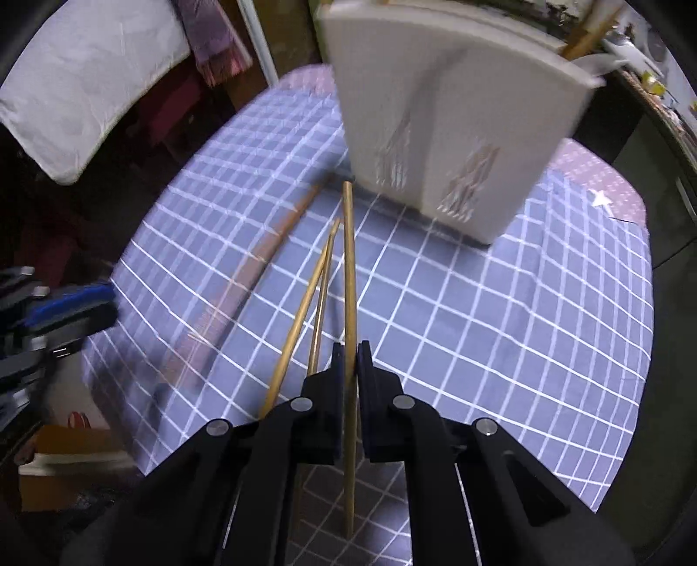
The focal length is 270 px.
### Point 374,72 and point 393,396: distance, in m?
0.16 m

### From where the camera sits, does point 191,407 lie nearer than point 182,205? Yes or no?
yes

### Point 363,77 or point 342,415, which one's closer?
point 342,415

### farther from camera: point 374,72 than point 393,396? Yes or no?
yes

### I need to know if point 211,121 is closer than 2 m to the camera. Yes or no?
yes

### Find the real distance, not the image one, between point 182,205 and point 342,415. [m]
0.29 m

